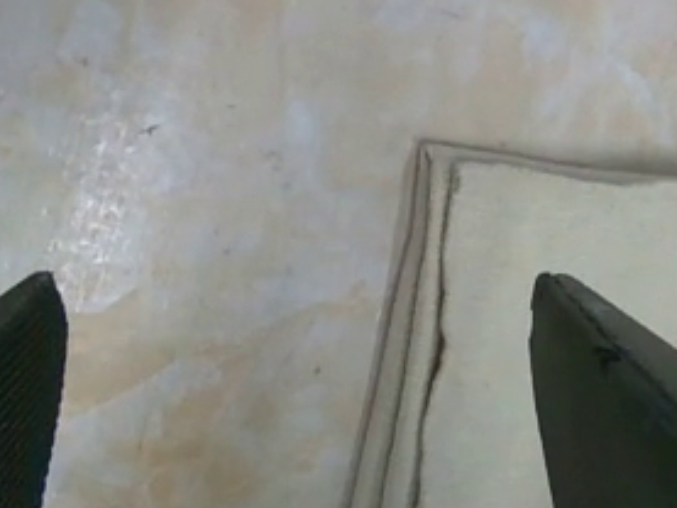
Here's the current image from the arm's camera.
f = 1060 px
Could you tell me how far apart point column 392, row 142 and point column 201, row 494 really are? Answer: The vector from point column 392, row 142 to point column 201, row 494 has a length of 0.112 m.
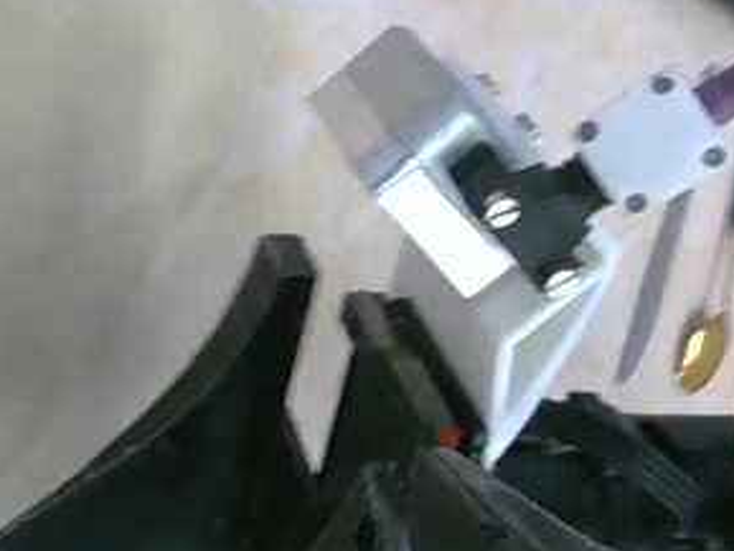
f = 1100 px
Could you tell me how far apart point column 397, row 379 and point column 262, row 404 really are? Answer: The vector from point column 397, row 379 to point column 262, row 404 has a length of 0.057 m.
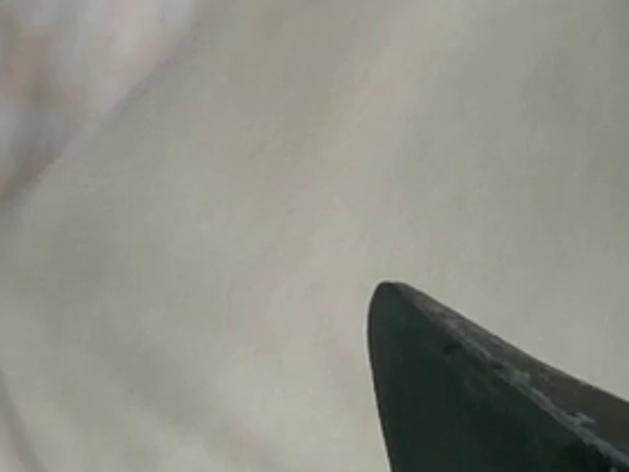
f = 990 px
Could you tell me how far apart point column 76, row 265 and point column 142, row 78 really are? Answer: The vector from point column 76, row 265 to point column 142, row 78 has a length of 0.066 m.
